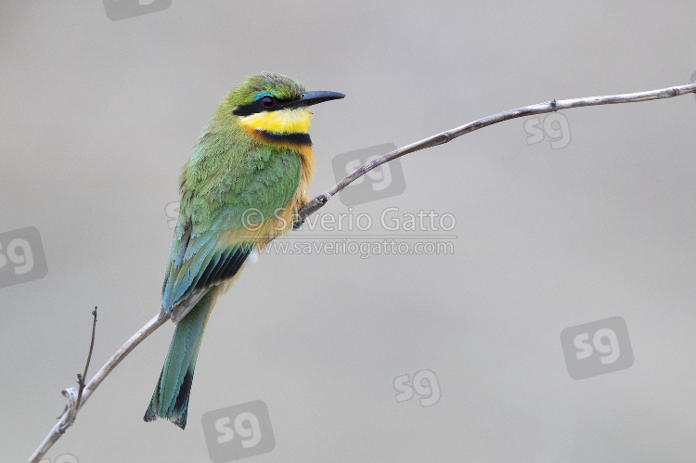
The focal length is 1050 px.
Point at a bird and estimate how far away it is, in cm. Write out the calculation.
Position in the image: (232, 212)
Endpoints: (148, 420), (285, 75)
Apparent span = √((285 − 148)² + (420 − 75)²) = 371 px
Physical span ≈ 14.8 cm
Depth = focal length × physical span / apparent span = 1050 × 14.8 / 371 = 41.9 cm
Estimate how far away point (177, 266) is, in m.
0.388
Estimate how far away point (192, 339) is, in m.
0.399
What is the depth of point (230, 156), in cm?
42.6
